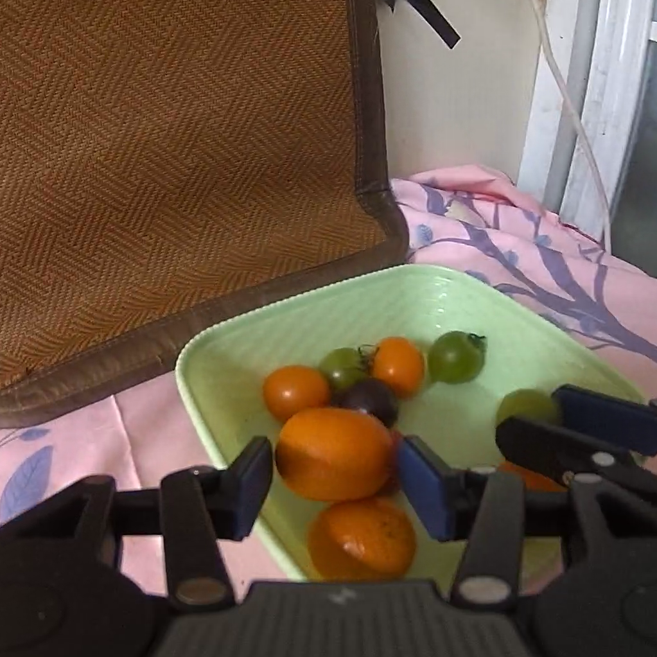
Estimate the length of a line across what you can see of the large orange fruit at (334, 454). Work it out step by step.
True size ≈ 3.2 cm
Edge pixels: (334, 408), (334, 503)
Apparent size = 503 - 408 = 95 px
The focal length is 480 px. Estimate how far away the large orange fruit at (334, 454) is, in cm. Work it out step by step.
Depth = focal length × true size / apparent size = 480 × 3.2 / 95 = 16.2 cm
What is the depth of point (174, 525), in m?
0.08
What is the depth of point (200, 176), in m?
0.31
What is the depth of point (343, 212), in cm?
39.4
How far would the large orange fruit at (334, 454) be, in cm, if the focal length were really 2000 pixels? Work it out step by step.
Depth = focal length × true size / apparent size = 2000 × 3.2 / 95 = 67.4 cm
